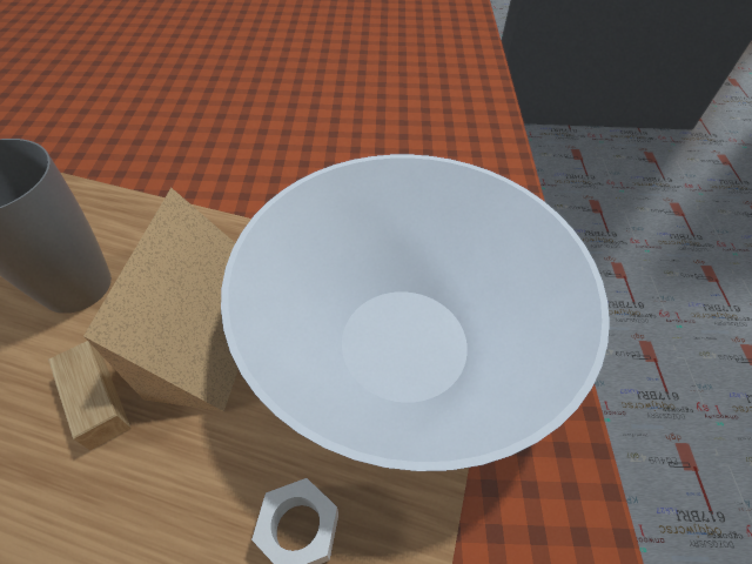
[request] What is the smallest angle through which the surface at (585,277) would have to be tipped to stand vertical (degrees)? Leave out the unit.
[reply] 37
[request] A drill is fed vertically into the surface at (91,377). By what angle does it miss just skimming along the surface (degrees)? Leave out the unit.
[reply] 90
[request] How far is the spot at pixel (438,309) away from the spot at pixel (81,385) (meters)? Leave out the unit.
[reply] 0.233
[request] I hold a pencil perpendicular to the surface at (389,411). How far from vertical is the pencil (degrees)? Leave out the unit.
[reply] 53
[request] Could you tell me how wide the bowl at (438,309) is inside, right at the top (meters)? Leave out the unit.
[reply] 0.204
